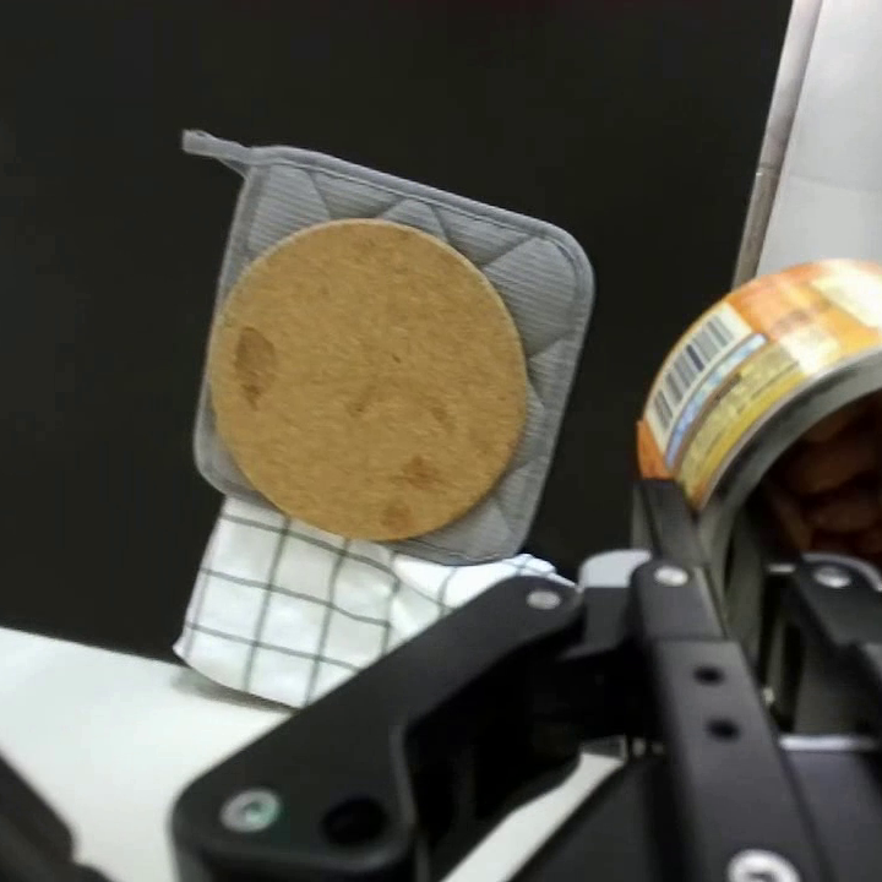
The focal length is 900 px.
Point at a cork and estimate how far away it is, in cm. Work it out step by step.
Pixel: (370, 390)
Edge pixels: (220, 317), (517, 441)
Span in the image = sqrt((517 - 220)**2 + (441 - 317)**2) = 322 px
Actual span ~ 18.3 cm
Depth = focal length * actual span / span in the image = 900 * 18.3 / 322 = 51.1 cm
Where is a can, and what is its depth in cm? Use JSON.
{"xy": [838, 328], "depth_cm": 15.8}
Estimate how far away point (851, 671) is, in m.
0.103
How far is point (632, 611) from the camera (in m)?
0.120
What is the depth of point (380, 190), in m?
0.500
